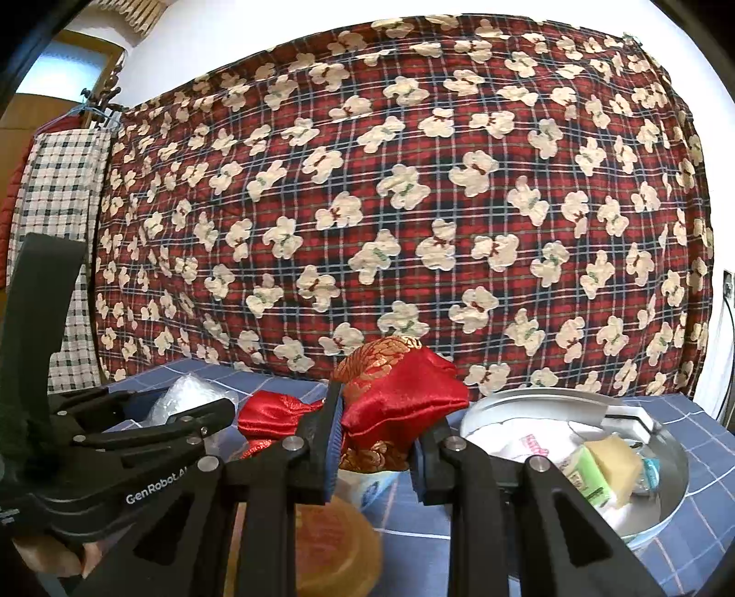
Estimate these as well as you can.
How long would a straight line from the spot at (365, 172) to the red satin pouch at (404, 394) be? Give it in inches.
About 15.5 in apart.

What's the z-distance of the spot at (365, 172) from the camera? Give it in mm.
About 395 mm.

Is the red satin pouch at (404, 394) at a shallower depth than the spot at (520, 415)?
Yes

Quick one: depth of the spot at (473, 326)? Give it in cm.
Depth: 41.7 cm.

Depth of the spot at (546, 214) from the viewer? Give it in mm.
I'd estimate 360 mm.

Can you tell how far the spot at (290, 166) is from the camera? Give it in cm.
I'd say 42.5 cm.

